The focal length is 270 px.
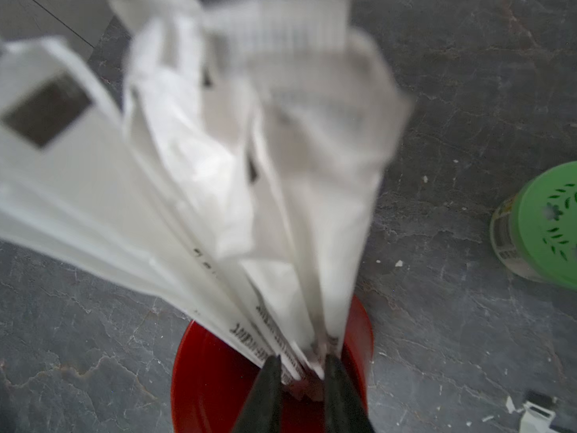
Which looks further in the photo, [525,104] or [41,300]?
[41,300]

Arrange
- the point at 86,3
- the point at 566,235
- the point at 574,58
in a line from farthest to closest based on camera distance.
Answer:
the point at 86,3
the point at 574,58
the point at 566,235

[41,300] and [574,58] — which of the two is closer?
[574,58]

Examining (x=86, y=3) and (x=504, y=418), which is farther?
(x=86, y=3)

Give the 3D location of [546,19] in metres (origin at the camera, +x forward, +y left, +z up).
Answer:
(0.198, -0.206, 0.146)

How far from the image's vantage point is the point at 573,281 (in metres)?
0.133

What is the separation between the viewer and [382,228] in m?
0.217

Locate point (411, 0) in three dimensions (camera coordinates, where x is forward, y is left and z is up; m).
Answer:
(0.239, -0.115, 0.187)

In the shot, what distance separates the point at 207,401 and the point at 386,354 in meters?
0.130

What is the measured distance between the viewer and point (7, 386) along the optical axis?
33.1 cm

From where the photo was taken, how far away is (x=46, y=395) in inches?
12.15

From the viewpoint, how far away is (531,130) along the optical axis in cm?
19.0

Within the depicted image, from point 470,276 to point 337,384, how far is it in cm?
16.7

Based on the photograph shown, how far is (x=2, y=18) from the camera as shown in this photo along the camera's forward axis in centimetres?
36.6

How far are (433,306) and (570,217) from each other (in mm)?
98

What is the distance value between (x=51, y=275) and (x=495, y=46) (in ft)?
1.681

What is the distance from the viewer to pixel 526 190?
146 millimetres

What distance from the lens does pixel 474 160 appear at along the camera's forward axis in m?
0.201

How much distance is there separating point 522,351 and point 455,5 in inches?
10.46

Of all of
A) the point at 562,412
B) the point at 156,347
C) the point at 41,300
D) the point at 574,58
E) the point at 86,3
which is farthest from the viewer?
the point at 86,3

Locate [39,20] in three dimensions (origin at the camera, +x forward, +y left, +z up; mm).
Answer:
(391, 345, 255)

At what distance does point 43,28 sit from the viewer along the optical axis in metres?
0.398

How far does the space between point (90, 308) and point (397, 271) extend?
0.325 meters
